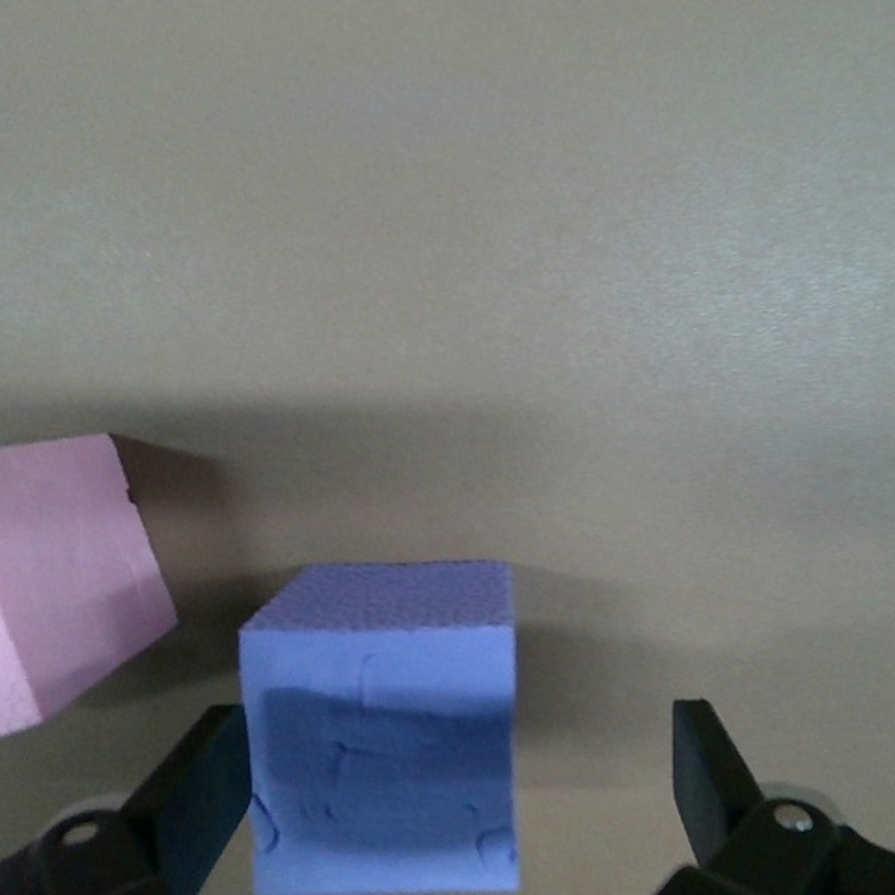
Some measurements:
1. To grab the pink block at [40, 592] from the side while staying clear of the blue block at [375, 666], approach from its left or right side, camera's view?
left
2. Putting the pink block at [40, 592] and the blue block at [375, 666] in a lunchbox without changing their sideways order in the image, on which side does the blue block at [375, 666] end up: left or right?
right
